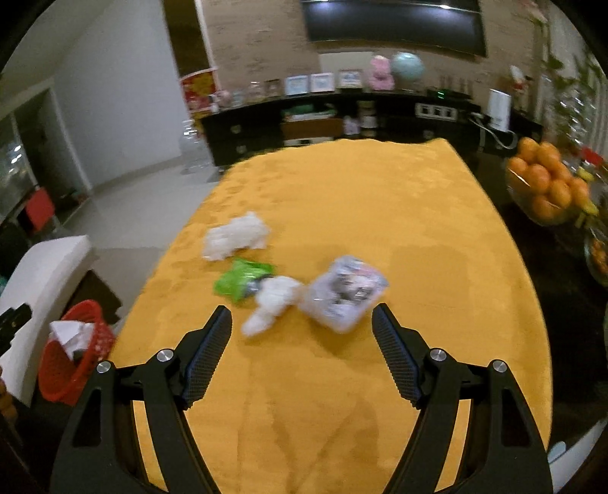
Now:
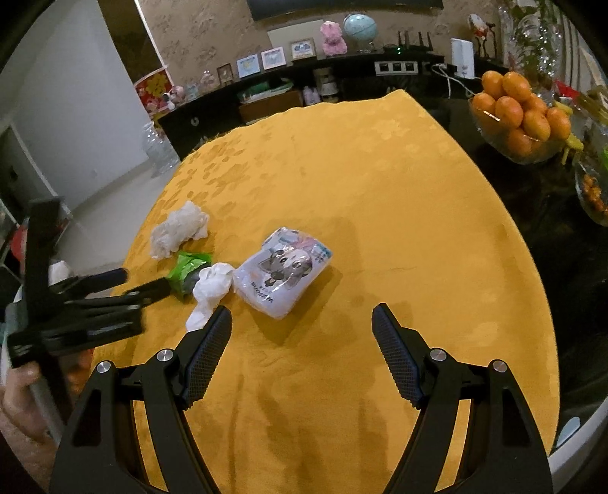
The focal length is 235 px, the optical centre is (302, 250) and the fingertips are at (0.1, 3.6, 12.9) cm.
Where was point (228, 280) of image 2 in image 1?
[293, 293]
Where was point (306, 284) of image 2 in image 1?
[366, 306]
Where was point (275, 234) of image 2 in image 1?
[340, 259]
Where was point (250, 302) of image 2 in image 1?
[316, 315]
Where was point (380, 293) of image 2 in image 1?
[418, 321]
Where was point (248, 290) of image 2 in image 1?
[318, 305]
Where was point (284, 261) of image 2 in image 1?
[347, 284]
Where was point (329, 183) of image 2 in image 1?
[380, 220]
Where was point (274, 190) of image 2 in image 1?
[328, 215]
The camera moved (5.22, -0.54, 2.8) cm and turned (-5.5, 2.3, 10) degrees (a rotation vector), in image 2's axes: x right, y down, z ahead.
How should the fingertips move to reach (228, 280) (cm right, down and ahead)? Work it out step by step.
In image 1: (293, 293)
Lens distortion: small
Corrected for the turn = (293, 293) rotated by (5.5, -2.3, -10) degrees = (289, 272)
Parallax in x = 289 - 228 = 61 px
Pixels from centre = 289 - 302 = -13 px
Depth = (focal length * move right - pixels from centre * move ahead) / parallax = (235 * 5.22 - (-13) * 2.8) / 61 = (1226.7 - (-36.4)) / 61 = 1263.1 / 61 = 20.7 cm
Right of the camera: about -6.8 cm
Down from the camera: about 2.8 cm
From the fingertips = (right, down, depth) - fingertips = (-6.8, 2.8, 20.7) - (0.1, 3.6, 12.9) = (-6.9, -0.8, 7.8) cm
Would the fingertips close on that exact spot? no
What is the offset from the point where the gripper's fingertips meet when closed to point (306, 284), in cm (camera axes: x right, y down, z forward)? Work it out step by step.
In image 1: (366, 306)
Lens distortion: small
Corrected for the turn = (366, 306) rotated by (5.5, -2.3, -10) degrees = (362, 272)
Parallax in x = 362 - 306 = 56 px
Pixels from centre = 362 - 302 = 60 px
Depth = (focal length * move right - pixels from centre * move ahead) / parallax = (235 * 5.22 - 60 * 2.8) / 56 = (1226.7 - 168) / 56 = 1058.7 / 56 = 18.9 cm
Right of the camera = (x - centre x) * depth / focal length = (306 - 302) * 18.9 / 235 = 0.3 cm
Down from the camera = (y - centre y) * depth / focal length = (284 - 250) * 18.9 / 235 = 2.7 cm
From the fingertips = (right, down, depth) - fingertips = (0.3, 2.7, 18.9) - (0.1, 3.6, 12.9) = (0.2, -0.9, 6.0) cm
Would the fingertips close on that exact spot? no
